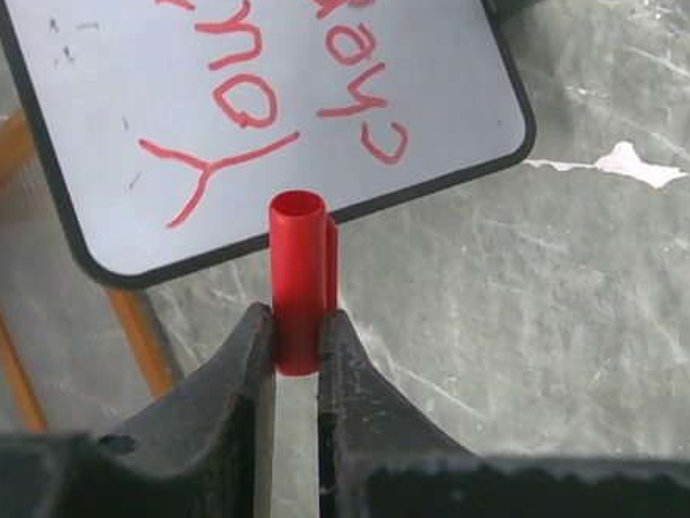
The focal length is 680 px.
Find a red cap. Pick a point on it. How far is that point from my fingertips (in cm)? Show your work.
Where the fingertips would meet: pixel (305, 317), depth ≈ 14.9 cm
Red cap: pixel (299, 273), depth ≈ 13.1 cm
Ahead = object depth - fingertip depth = 13.1 - 14.9 = -1.8 cm
Right of the fingertips ≈ 0.0 cm
Down from the fingertips ≈ -1.1 cm
Straight-line distance = √(ahead² + right² + down²) = √((-1.8)² + 0.0² + (-1.1)²) = 2.1 cm
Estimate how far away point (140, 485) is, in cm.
4.0
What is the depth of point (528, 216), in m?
0.346
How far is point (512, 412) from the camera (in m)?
0.365
